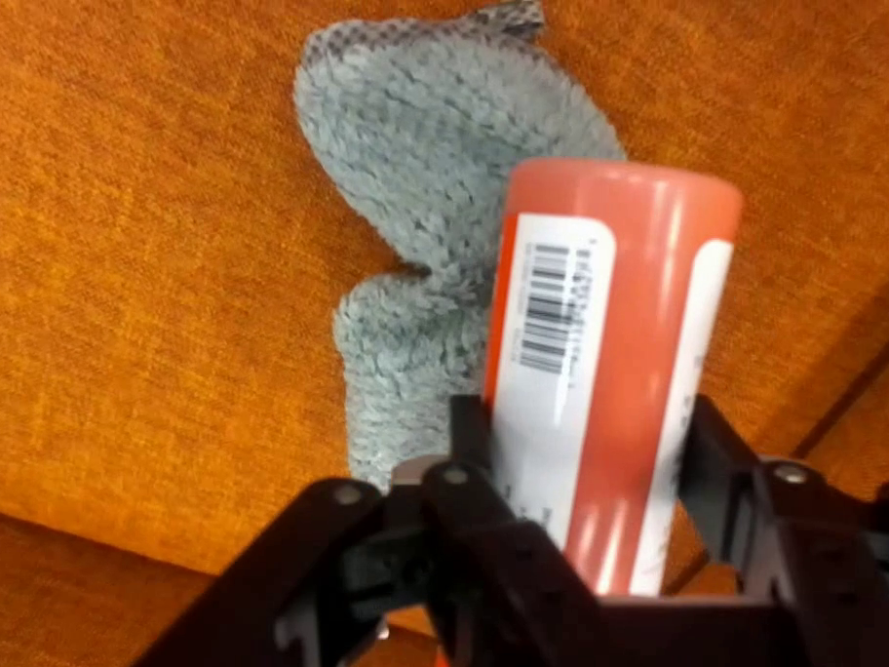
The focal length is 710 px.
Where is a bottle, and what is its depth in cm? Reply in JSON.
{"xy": [609, 342], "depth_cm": 13.6}
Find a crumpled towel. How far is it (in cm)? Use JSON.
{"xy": [434, 146], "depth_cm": 19.8}
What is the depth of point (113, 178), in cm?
25.4
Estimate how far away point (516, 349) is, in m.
0.14
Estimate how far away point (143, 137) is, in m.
0.25
